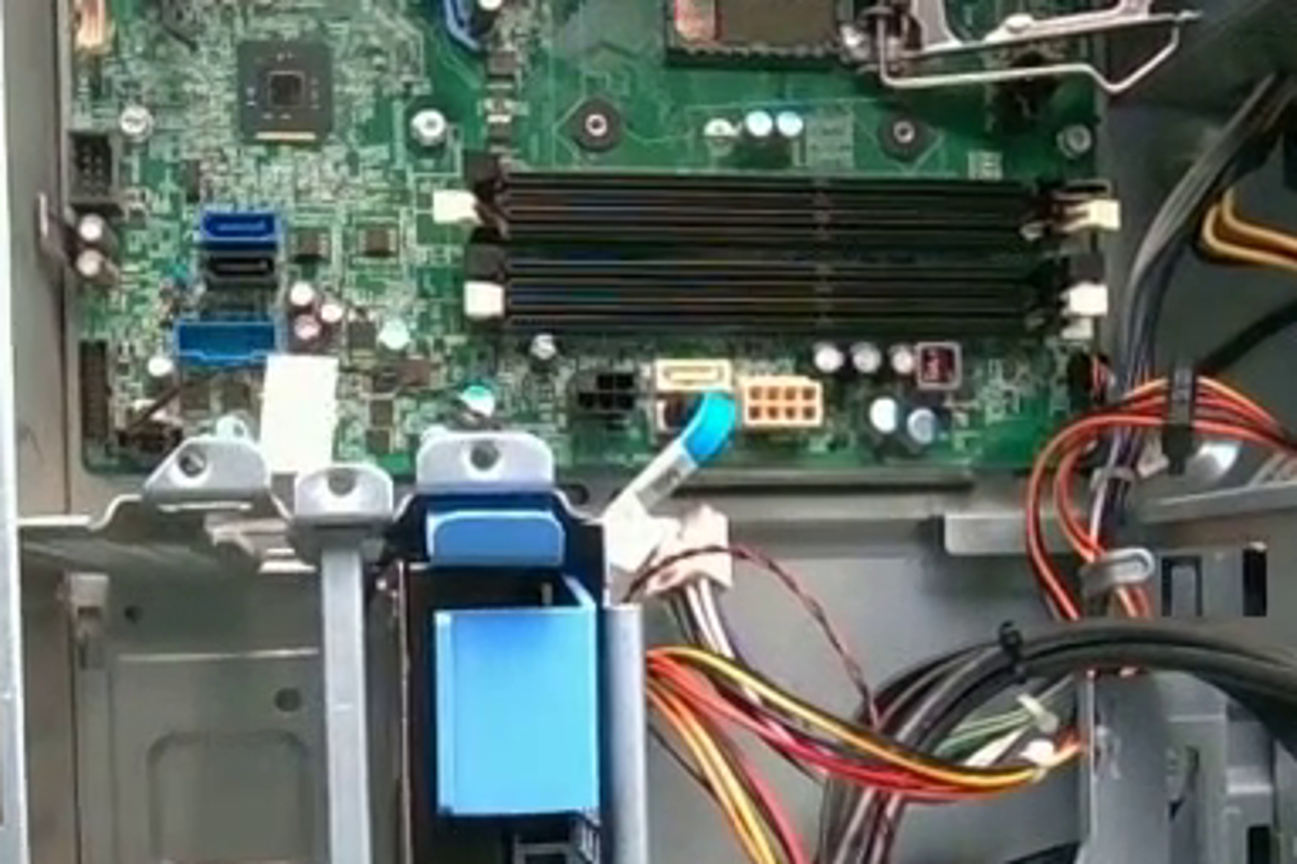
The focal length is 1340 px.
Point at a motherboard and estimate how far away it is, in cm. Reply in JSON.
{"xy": [479, 110], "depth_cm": 30.7}
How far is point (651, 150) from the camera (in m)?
0.311
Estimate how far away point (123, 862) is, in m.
0.313
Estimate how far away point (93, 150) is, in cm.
28.9
